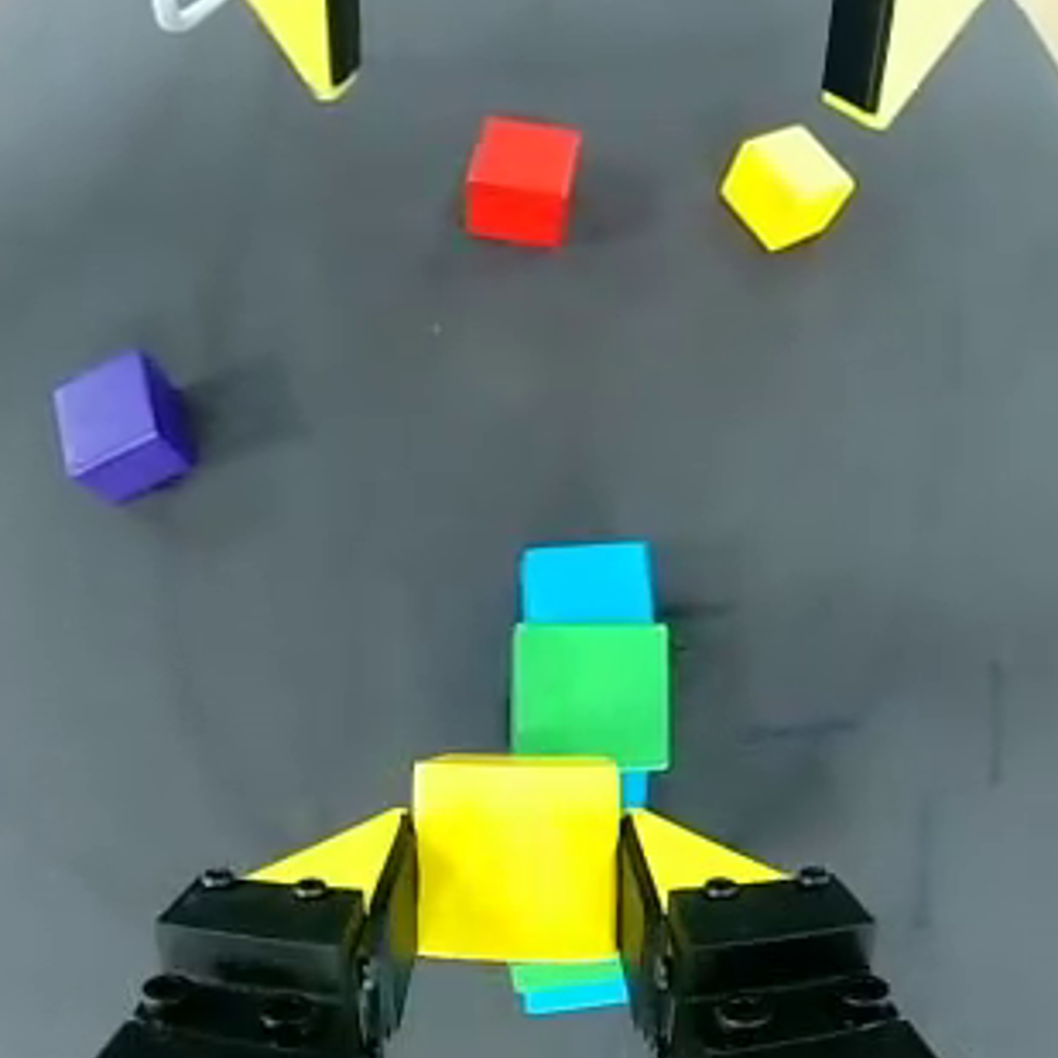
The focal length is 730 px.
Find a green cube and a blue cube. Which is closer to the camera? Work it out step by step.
Green cube: at (594, 686), depth ≈ 14.0 cm
Blue cube: at (583, 583), depth ≈ 17.3 cm
Comparison: 14.0 < 17.3
Answer: green cube
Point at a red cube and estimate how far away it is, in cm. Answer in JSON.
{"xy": [525, 162], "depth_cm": 20.0}
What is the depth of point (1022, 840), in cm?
19.8
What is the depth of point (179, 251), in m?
0.21
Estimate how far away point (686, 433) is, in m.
0.22
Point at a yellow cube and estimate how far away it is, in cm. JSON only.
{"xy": [782, 186], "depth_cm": 20.9}
